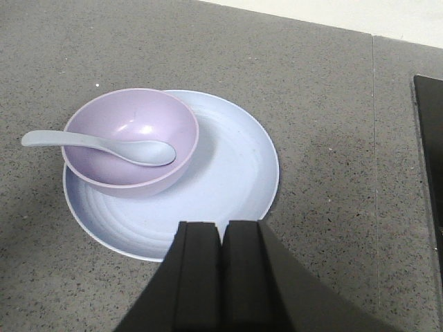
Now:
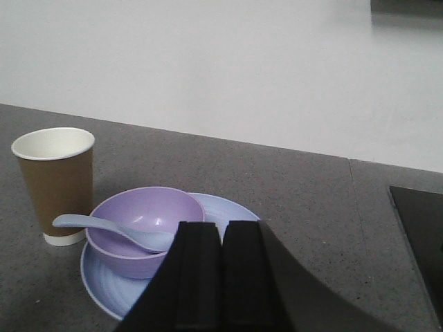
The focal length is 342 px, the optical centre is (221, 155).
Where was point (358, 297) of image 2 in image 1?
[358, 214]
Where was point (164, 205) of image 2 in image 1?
[152, 109]
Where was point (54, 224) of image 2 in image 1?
[23, 144]
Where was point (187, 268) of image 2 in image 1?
on the gripper
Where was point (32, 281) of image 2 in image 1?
[16, 195]
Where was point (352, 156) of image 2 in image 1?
[377, 32]
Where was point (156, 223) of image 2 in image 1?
[145, 129]
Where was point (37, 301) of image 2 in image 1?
[25, 216]
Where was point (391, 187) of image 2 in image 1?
[416, 77]
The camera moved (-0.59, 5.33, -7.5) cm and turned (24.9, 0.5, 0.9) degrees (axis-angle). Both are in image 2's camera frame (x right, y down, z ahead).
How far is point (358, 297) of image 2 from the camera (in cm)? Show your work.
Same point in image 1: (358, 214)
Lens distortion: small
Without the rotation = (358, 214) rotated by (-24.9, -0.5, -0.9) degrees = (383, 388)
Parallax in y = 388 - 297 = 91 px
Pixels from centre = 388 - 155 = 233 px
Depth = (focal length * move down - pixels from centre * move ahead) / parallax = (342 * 5.33 - 233 * (-7.5)) / 91 = (1822.86 - (-1747.5)) / 91 = 3570.36 / 91 = 39.2 cm
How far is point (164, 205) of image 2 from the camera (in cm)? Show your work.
Same point in image 1: (152, 109)
Lens distortion: small
Without the rotation = (152, 109) rotated by (-24.9, -0.5, -0.9) degrees = (147, 262)
Parallax in y = 262 - 205 = 57 px
Pixels from centre = 262 - 155 = 107 px
Depth = (focal length * move down - pixels from centre * move ahead) / parallax = (342 * 5.33 - 107 * (-7.5)) / 57 = (1822.86 - (-802.5)) / 57 = 2625.36 / 57 = 46.1 cm
